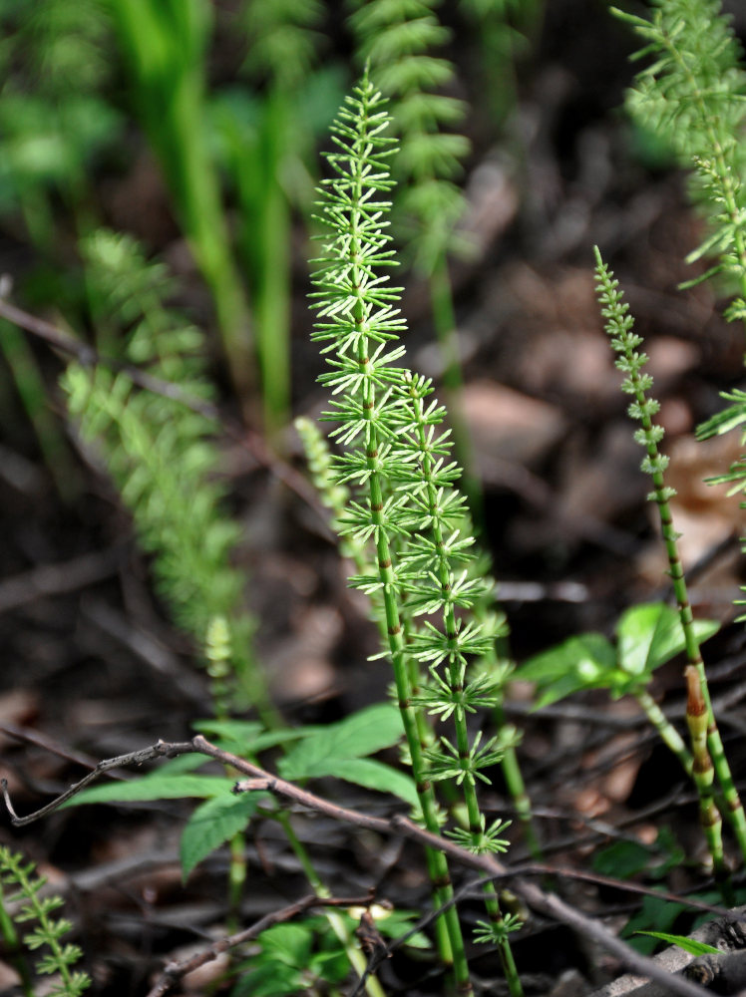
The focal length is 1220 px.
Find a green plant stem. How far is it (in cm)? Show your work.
Position in the image: (397, 630)
Edges: (355, 181), (463, 989)
Size in the image = √((463 - 355)² + (989 - 181)²) = 815 px
Actual size ≈ 19.5 cm
Depth = focal length · actual size / size in the image = 1220 · 19.5 / 815 = 29.2 cm
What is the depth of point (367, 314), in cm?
28.3
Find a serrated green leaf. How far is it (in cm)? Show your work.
Position in the image: (156, 790)
Edges: (66, 804), (233, 782)
Size in the image = √((233 - 66)² + (804 - 782)²) = 168 px
Actual size ≈ 4.5 cm
Depth = focal length · actual size / size in the image = 1220 · 4.5 / 168 = 32.7 cm
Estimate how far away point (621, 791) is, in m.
0.415
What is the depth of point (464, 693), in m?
0.292
